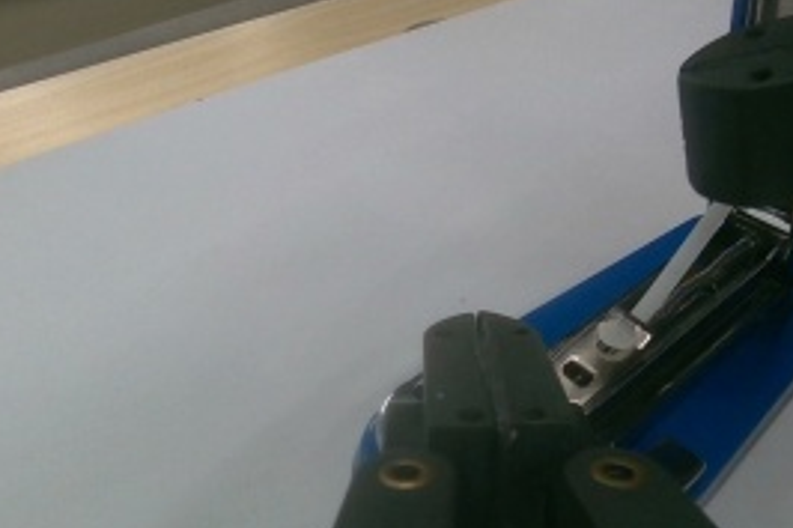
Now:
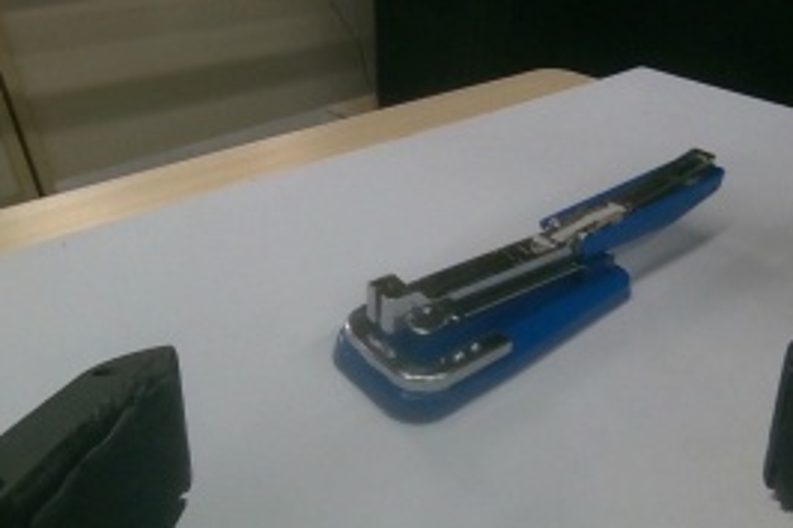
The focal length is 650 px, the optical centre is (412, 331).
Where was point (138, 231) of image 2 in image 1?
[6, 199]
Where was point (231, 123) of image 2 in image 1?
[189, 3]
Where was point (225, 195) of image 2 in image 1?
[154, 129]
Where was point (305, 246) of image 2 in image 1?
[288, 226]
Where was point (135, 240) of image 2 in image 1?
out of view
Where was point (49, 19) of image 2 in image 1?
out of view
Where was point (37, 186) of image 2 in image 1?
out of view
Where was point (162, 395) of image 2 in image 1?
on the gripper
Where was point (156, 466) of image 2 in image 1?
on the gripper
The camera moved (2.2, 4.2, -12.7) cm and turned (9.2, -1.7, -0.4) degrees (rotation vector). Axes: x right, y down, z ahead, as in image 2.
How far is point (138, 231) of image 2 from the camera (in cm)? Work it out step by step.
Same point in image 1: (6, 199)
Lens distortion: small
Corrected for the turn = (6, 199) rotated by (-9.2, 1.7, 0.4) degrees = (40, 304)
Disparity in x = 40 - 138 = -98 px
Pixels from centre = 40 - 412 = -372 px
Depth = (focal length · move right - pixels from centre · move ahead) / disparity = (650 · 2.2 - (-372) · (-12.7)) / (-98) = (1430 - 4724.4) / (-98) = -3294.4 / (-98) = 33.6 cm
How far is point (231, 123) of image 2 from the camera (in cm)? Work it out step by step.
Same point in image 1: (189, 3)
Lens distortion: small
Corrected for the turn = (189, 3) rotated by (-9.2, 1.7, 0.4) degrees = (225, 126)
Disparity in x = 225 - 231 = -6 px, too small to triangulate
Depth ≈ 157.8 cm
